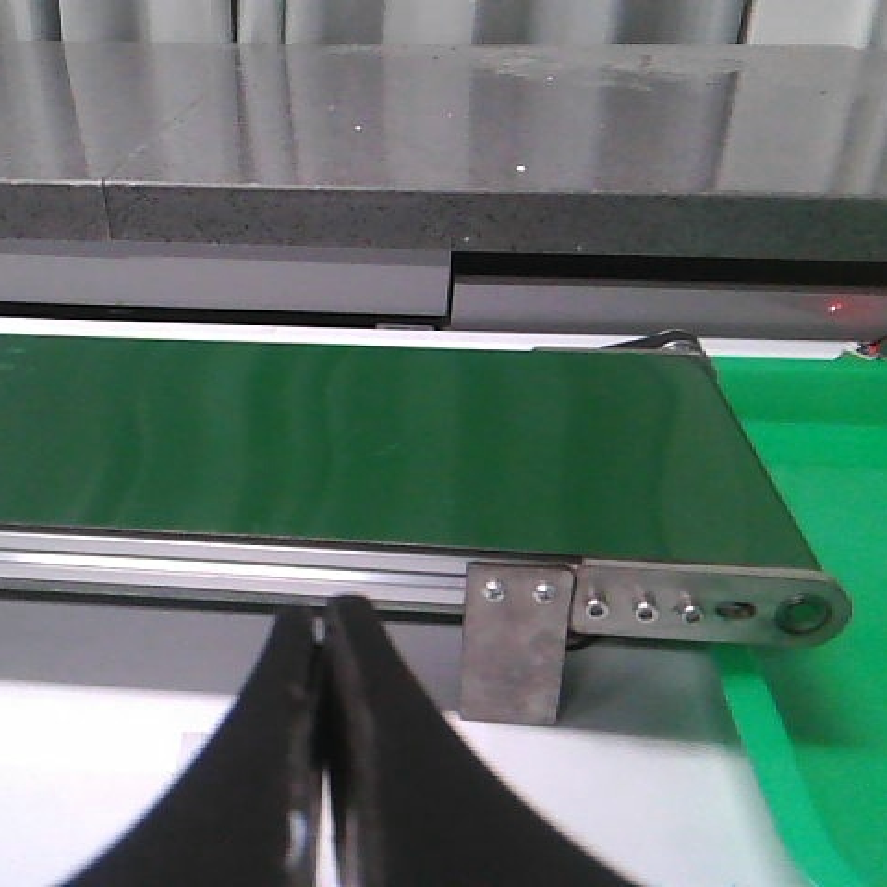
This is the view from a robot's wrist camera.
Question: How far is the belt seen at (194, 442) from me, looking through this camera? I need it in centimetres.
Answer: Its depth is about 35.2 centimetres.

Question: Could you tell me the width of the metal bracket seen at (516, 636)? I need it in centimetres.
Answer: Around 3.3 centimetres, I'd say.

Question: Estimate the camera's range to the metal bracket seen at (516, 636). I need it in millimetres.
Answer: Around 297 millimetres.

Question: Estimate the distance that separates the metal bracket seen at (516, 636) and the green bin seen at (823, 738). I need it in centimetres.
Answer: Around 10.9 centimetres, point to point.

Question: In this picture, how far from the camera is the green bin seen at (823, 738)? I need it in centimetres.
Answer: It's 30.4 centimetres away.

